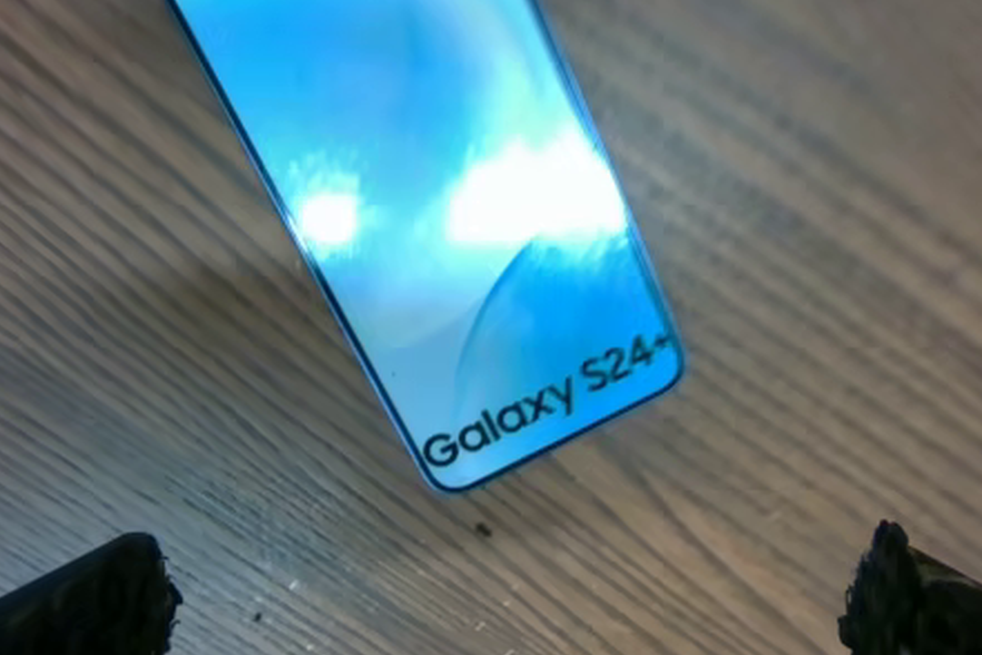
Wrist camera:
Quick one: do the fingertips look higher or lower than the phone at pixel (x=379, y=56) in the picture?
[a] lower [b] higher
a
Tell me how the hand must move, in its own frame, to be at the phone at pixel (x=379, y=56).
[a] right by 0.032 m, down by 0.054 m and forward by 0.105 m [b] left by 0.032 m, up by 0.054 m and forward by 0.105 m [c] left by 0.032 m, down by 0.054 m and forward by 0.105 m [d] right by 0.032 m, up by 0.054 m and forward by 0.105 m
b
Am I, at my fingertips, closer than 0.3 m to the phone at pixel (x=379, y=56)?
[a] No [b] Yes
b
